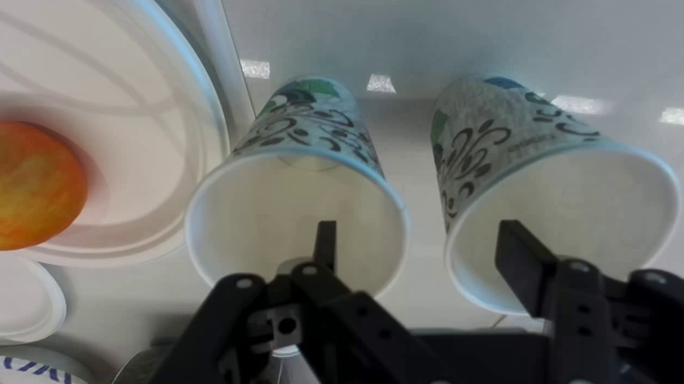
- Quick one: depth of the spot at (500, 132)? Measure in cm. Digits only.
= 15.9
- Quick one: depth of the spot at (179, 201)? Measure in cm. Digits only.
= 26.8
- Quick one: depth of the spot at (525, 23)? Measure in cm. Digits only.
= 20.5
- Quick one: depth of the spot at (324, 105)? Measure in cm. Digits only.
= 17.9
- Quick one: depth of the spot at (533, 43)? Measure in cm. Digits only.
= 21.0
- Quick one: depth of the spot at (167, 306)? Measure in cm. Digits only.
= 34.6
